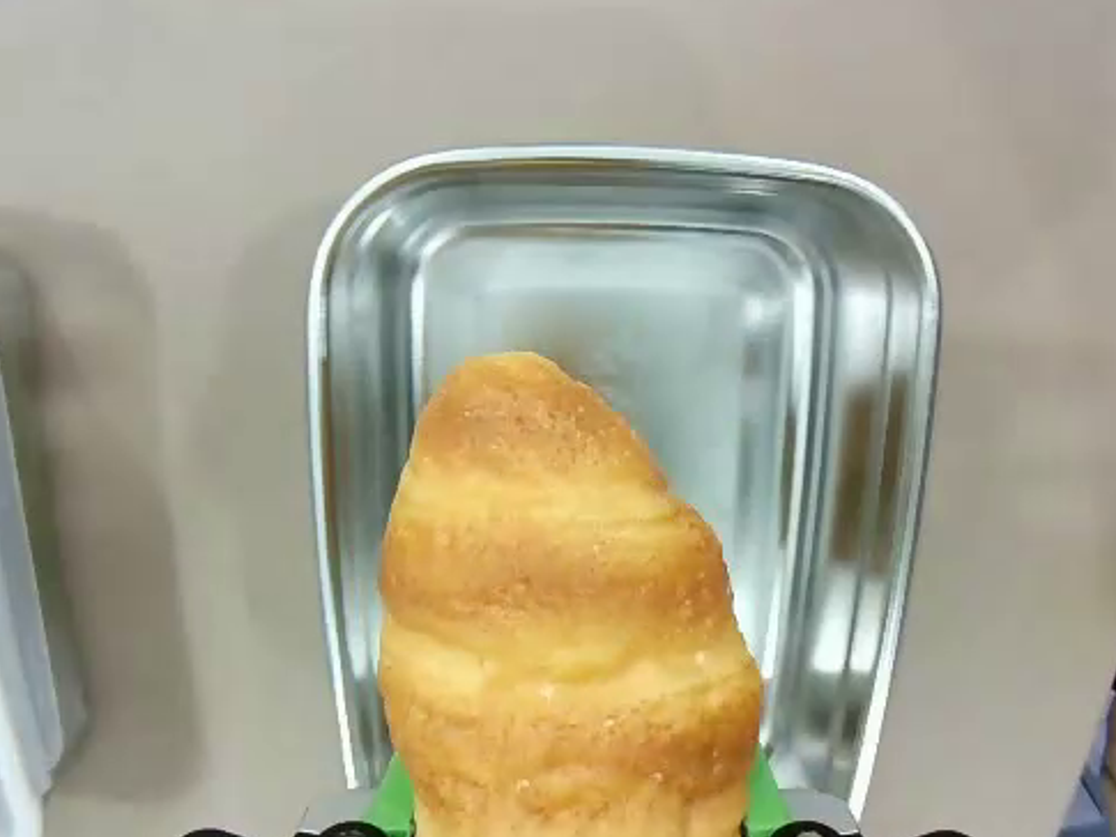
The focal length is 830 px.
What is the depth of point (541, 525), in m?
0.095
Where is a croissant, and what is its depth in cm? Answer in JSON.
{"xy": [564, 658], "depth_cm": 9.4}
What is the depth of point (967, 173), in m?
0.202
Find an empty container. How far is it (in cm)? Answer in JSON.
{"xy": [622, 235], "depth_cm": 20.2}
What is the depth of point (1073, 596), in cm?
24.0
